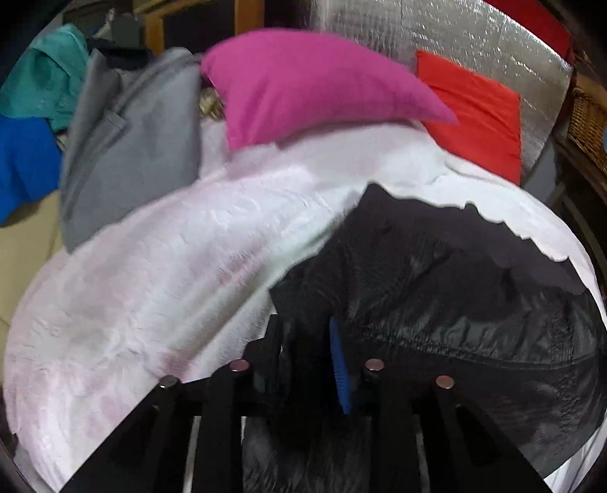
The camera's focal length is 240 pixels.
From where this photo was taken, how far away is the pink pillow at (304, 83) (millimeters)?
About 226 mm.
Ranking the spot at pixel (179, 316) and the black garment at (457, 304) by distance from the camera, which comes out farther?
The spot at pixel (179, 316) is more distant.
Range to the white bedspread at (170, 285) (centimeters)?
I'd say 20.1 cm.
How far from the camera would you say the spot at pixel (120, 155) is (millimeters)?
About 260 mm from the camera.
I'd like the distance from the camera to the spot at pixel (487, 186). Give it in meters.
Maybe 0.385 m.
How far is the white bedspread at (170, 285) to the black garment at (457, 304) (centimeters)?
Estimated: 25.1 cm.
